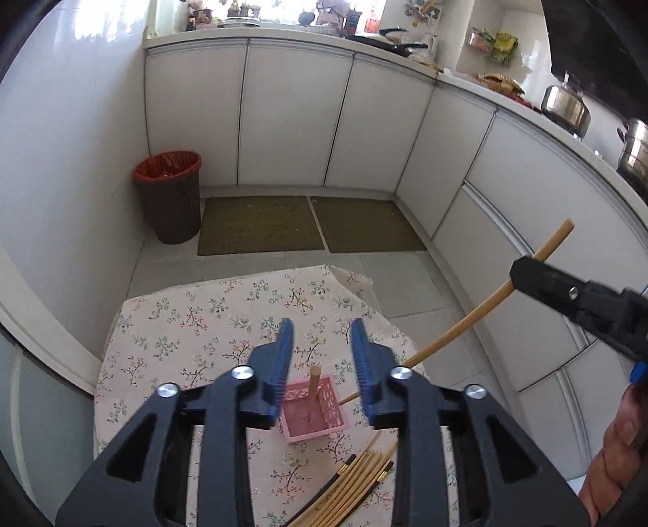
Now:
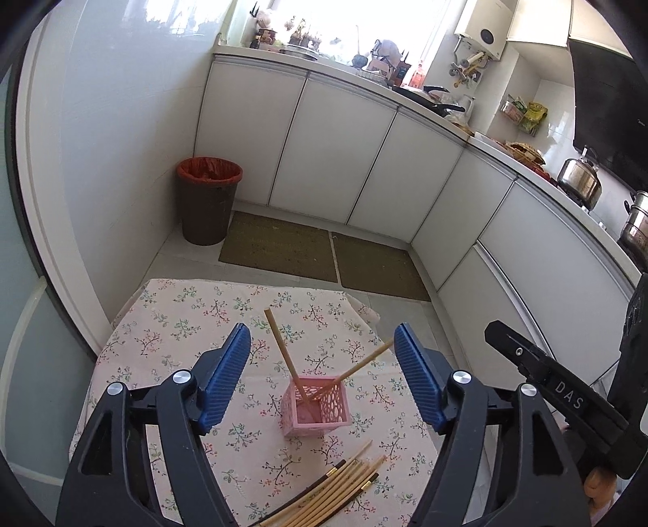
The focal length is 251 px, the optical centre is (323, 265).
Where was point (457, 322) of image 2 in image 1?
[458, 270]
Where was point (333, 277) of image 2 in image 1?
[320, 244]
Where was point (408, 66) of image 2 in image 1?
[359, 13]
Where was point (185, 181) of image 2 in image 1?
[144, 184]
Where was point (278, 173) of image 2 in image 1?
[240, 149]
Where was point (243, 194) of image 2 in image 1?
[210, 180]
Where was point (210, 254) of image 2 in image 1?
[188, 251]
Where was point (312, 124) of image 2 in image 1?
[264, 91]
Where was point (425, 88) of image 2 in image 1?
[382, 31]
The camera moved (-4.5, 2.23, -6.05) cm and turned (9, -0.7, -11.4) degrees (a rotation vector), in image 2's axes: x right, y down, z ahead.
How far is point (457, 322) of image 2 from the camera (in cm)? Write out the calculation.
Same point in image 1: (458, 270)
Lens distortion: too large to triangulate
Depth ≈ 91.4 cm
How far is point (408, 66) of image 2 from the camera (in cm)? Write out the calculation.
Same point in image 1: (359, 13)
Lens distortion: too large to triangulate
Depth ≈ 111.9 cm
